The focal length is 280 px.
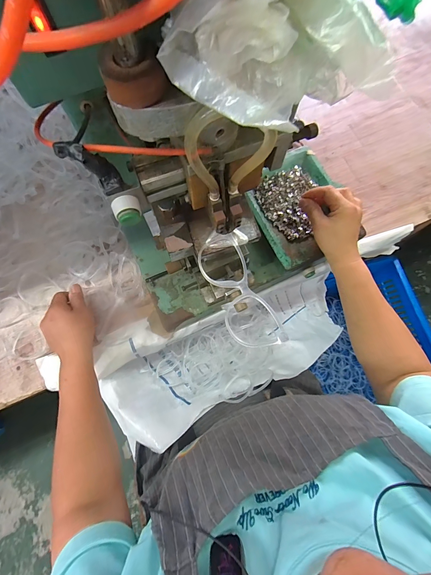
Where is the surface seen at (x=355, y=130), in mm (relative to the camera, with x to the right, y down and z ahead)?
(294, -329, 578)

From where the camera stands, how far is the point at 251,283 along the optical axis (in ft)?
1.42

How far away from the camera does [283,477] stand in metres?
0.25

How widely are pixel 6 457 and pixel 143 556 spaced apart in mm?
1246

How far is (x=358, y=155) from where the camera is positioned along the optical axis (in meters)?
0.57

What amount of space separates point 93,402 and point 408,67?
919mm

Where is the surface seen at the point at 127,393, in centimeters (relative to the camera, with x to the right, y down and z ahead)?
(-16.6, 20.0, 51.8)

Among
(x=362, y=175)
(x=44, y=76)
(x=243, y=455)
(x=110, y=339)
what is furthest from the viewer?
(x=362, y=175)

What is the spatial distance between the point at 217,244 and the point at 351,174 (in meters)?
0.41

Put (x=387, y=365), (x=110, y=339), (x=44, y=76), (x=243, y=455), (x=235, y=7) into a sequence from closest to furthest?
1. (x=235, y=7)
2. (x=44, y=76)
3. (x=243, y=455)
4. (x=387, y=365)
5. (x=110, y=339)

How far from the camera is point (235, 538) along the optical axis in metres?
0.21

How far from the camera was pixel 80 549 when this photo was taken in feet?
0.84

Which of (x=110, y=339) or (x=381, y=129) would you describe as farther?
(x=381, y=129)

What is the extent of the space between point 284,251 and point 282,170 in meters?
0.15

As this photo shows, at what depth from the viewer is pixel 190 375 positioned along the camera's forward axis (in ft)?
1.74

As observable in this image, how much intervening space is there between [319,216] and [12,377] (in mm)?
548

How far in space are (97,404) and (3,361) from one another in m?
0.20

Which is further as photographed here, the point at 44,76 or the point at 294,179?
the point at 294,179

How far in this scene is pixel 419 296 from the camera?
1315 mm

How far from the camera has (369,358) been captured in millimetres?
402

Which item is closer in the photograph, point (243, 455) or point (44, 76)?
point (44, 76)

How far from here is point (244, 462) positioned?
0.26m

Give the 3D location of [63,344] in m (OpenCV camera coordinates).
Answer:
(-0.212, 0.080, 0.384)
